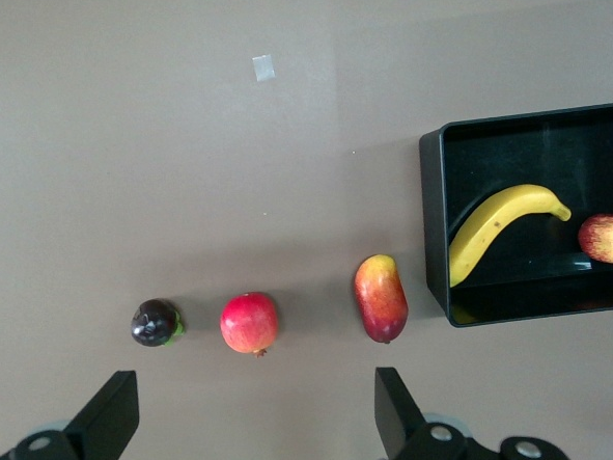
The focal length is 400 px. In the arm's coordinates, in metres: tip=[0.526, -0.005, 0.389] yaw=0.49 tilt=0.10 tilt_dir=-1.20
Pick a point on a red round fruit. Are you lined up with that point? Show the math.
Red round fruit: at (250, 324)
Spot straight below the gripper: (280, 216)
Gap right in the picture: about -0.040 m
Gap up in the picture: about -0.130 m
Picture right, in the arm's axes = (cos(yaw), sin(yaw)) = (cos(0.49), sin(0.49)) = (0.882, 0.471)
Picture up, in the arm's axes = (-sin(yaw), cos(yaw)) = (-0.471, 0.882)
Move = gap right * picture right + gap up * picture up = -0.040 * (0.882, 0.471) + (-0.130) * (-0.471, 0.882) = (0.026, -0.134) m
New position = tip + move = (0.526, -0.005) + (0.026, -0.134) = (0.552, -0.139) m
Distance to move = sqrt(0.026^2 + (-0.134)^2) = 0.136 m
Lined up (within 0.02 m)? 0.136 >= 0.02, so no
